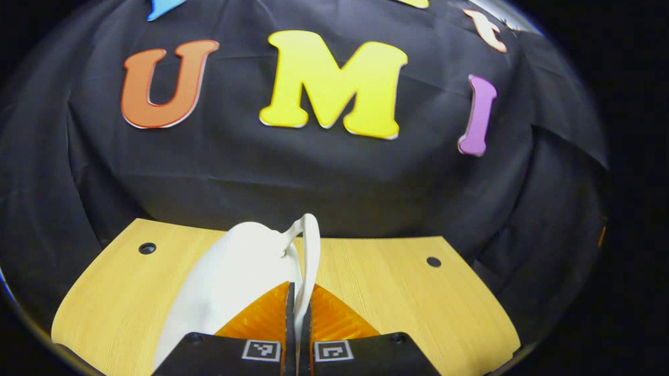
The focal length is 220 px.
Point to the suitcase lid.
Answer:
(231, 278)

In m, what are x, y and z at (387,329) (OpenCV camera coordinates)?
(0.125, 0.331, 0.336)

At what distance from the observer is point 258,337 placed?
0.07 m

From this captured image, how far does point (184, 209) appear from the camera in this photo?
46.1 cm

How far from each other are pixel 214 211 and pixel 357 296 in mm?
430

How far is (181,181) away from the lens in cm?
43.1

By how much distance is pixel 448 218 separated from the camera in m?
0.62

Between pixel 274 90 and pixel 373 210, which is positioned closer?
pixel 274 90

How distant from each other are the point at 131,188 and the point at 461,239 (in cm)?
113.7

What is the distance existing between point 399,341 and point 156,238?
2.075 ft

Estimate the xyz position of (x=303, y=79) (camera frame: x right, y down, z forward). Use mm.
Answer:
(-58, -267, 397)

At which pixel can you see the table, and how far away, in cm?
(411, 298), 43.2 cm

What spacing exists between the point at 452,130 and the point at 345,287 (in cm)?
53.8

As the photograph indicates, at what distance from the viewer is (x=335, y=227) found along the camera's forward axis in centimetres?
55.6

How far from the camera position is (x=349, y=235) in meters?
0.59

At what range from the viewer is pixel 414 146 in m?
0.50

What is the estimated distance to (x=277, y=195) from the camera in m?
0.49
